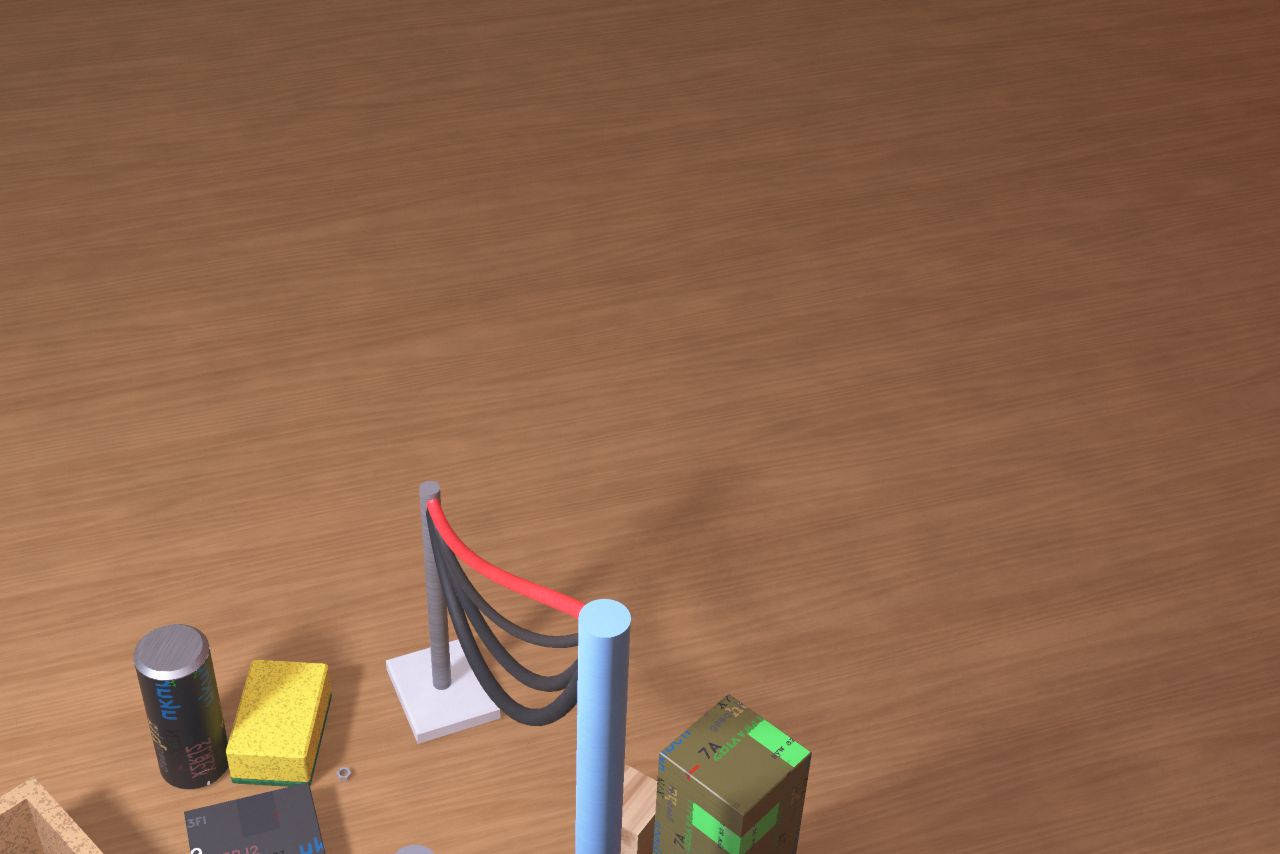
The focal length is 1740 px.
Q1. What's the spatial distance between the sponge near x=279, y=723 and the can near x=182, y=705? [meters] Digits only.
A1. 0.09

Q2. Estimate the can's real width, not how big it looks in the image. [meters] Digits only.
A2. 0.05

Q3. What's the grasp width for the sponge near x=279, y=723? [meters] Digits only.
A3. 0.07

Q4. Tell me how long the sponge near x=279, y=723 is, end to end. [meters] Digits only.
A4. 0.10

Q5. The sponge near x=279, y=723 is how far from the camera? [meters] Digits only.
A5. 1.31

